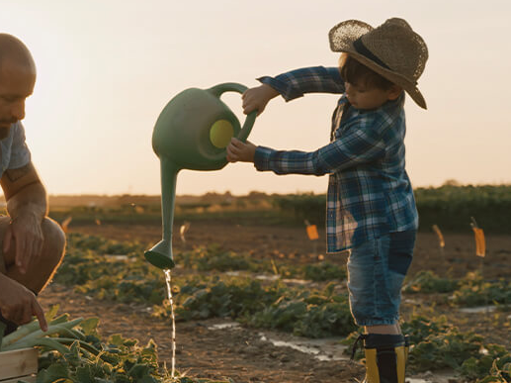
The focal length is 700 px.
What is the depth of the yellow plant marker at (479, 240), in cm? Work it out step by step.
Edge pixels: (477, 227), (481, 257)
Real size across the view ~ 26.6 cm
Apparent size = sqrt((481 - 477)**2 + (257 - 227)**2) = 30 px
Depth = focal length * real size / apparent size = 700 * 26.6 / 30 = 620.7 cm
